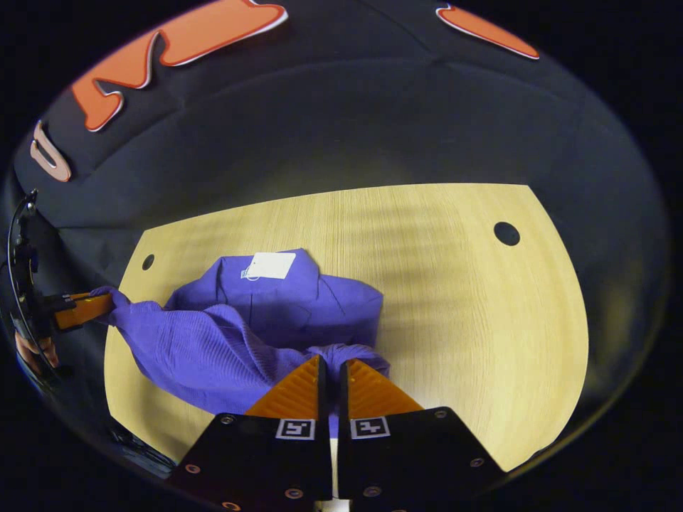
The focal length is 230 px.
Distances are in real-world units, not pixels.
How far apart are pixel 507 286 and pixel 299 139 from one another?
0.41m

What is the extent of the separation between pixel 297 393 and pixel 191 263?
0.46 m

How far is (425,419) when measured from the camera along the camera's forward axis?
0.204 ft

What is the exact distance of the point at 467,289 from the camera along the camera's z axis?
1.002ft

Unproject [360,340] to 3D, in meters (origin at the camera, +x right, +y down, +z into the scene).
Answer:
(0.026, 0.127, 0.284)

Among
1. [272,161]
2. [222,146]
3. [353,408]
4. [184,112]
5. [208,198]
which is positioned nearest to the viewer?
[353,408]

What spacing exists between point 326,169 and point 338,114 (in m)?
0.14

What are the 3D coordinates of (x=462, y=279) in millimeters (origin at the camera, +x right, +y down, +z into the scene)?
(186, 40, 317)

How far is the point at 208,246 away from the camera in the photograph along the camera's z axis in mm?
452

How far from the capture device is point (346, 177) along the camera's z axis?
1.350 feet

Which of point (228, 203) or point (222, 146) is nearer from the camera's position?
point (222, 146)

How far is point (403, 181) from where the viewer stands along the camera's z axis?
42.5cm

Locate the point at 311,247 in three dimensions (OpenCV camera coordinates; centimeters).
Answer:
(-5.1, -1.6, 39.9)

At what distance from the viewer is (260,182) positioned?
1.336 feet

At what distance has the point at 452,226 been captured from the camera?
0.38 m

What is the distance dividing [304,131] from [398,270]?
27.6 cm

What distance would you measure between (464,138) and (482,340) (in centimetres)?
34.6

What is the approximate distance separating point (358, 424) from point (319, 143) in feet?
1.22

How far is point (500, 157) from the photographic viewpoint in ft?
1.02

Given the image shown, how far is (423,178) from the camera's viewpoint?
410 mm

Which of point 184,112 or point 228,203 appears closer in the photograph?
point 184,112

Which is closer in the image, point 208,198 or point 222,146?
point 222,146

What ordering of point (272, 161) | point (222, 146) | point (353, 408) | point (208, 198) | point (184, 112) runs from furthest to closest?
1. point (208, 198)
2. point (272, 161)
3. point (222, 146)
4. point (184, 112)
5. point (353, 408)
